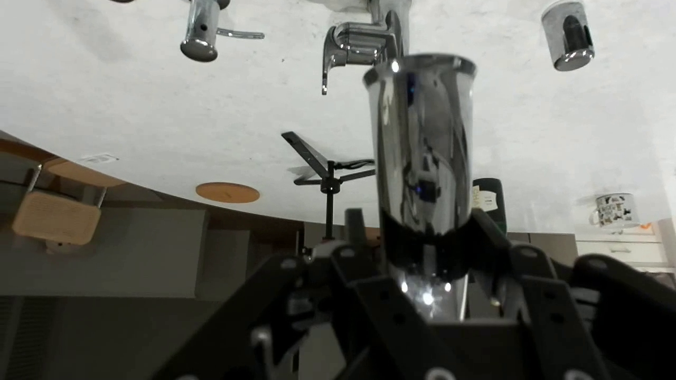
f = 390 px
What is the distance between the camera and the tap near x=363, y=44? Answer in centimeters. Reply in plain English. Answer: Looking through the camera, the tap near x=363, y=44 is about 42.3 centimeters away.
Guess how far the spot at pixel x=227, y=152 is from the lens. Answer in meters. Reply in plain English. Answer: Along the camera's viewing axis, the spot at pixel x=227, y=152 is 0.941 meters out.
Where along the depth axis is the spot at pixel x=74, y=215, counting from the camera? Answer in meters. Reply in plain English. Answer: The spot at pixel x=74, y=215 sits 2.816 meters from the camera.
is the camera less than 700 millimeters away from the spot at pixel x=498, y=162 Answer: nope
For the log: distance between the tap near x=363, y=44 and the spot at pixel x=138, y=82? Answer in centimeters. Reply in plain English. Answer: A straight line from the tap near x=363, y=44 to the spot at pixel x=138, y=82 would be 41.6 centimeters long.
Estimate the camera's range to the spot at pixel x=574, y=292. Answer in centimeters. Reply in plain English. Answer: The camera is separated from the spot at pixel x=574, y=292 by 11.7 centimeters.
